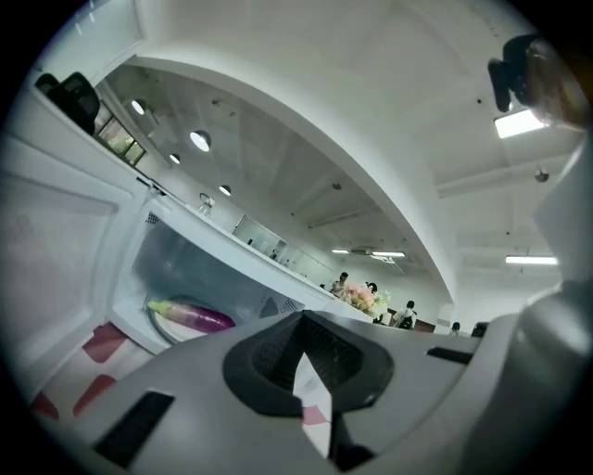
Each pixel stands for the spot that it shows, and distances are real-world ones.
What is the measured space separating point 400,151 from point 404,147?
79mm

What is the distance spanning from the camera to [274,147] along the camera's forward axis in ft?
9.173

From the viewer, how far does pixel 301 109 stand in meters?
0.991

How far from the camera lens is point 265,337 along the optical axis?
0.066 meters

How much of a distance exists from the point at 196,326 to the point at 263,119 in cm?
327.2

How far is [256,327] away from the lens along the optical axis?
0.076 m

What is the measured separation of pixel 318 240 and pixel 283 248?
1.502 meters

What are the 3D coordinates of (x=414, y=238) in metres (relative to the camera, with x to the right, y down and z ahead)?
(1.600, -0.020, 1.594)

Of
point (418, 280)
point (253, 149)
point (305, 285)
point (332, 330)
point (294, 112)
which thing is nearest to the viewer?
point (332, 330)

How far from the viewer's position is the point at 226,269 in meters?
0.392

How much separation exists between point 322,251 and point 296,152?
4.038 metres

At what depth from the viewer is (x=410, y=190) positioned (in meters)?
1.494

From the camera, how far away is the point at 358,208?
10.699 ft

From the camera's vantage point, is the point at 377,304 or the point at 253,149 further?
the point at 253,149

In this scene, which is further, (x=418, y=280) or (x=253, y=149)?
(x=418, y=280)

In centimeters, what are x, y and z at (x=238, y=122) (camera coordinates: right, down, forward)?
(-131.5, -259.6, 241.0)

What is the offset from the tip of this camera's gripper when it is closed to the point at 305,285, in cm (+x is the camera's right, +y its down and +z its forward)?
(0.3, 1.9, 10.7)

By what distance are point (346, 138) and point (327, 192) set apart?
7.341 ft

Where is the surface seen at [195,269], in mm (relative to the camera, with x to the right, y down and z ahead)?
(-308, 87, 358)

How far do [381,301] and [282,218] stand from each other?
5094 millimetres

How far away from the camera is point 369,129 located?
50.03 inches

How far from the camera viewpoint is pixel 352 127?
118.2cm

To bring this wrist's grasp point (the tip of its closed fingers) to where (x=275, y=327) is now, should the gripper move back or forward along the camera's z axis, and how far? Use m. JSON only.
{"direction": "back", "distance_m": 0.030}

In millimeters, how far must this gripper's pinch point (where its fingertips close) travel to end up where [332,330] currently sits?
38

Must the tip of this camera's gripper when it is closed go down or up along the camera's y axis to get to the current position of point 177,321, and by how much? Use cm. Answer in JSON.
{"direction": "down", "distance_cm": 9.5}

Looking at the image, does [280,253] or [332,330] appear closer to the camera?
[332,330]

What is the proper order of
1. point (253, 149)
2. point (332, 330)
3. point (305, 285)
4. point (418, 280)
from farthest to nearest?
point (418, 280) > point (253, 149) > point (305, 285) > point (332, 330)
